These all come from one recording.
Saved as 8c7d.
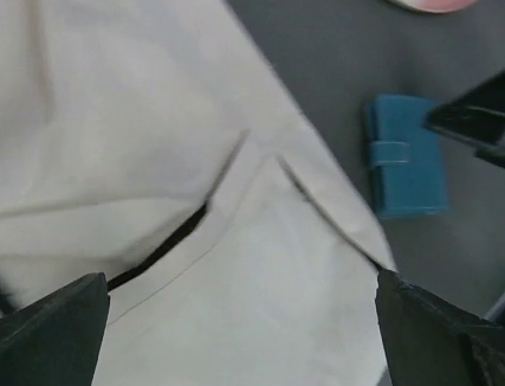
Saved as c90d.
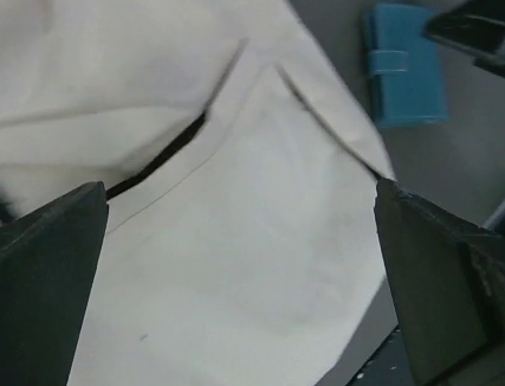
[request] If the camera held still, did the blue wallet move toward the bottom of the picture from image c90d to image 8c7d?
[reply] Yes.
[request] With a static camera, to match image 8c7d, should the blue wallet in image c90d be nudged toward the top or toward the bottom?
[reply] Toward the bottom.
